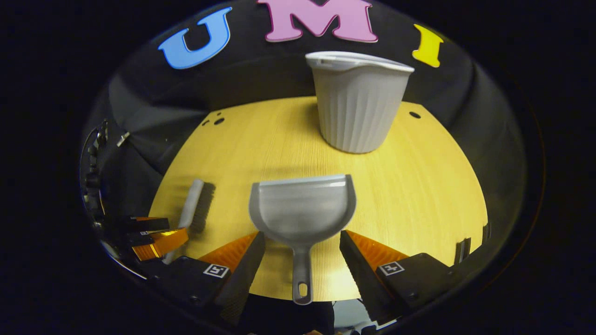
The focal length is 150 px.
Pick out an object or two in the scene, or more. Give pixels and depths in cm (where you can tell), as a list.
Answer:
- dustpan (303,209)
- broom (193,207): 24.3 cm
- bin (356,105): 22.1 cm

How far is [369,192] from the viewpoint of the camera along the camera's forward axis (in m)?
0.277

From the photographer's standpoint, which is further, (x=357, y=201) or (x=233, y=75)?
(x=233, y=75)

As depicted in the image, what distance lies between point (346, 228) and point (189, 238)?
0.358m

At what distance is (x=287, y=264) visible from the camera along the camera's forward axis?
0.698 ft

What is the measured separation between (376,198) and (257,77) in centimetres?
58.3

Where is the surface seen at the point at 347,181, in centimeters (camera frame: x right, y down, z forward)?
(9.3, 2.2, 27.3)

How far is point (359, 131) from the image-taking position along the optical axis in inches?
10.65

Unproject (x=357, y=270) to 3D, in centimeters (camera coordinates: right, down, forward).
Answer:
(4.5, 8.8, 8.4)

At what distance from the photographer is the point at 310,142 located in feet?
1.280

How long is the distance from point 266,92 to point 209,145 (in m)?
0.326

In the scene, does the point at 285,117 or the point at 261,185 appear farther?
the point at 285,117

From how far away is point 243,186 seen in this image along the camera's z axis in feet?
1.095

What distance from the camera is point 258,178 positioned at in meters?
0.342

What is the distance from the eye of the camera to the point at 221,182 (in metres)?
0.345

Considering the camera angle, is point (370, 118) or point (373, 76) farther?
point (370, 118)

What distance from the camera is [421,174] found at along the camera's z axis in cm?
27.4

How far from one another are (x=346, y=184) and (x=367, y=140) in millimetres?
119
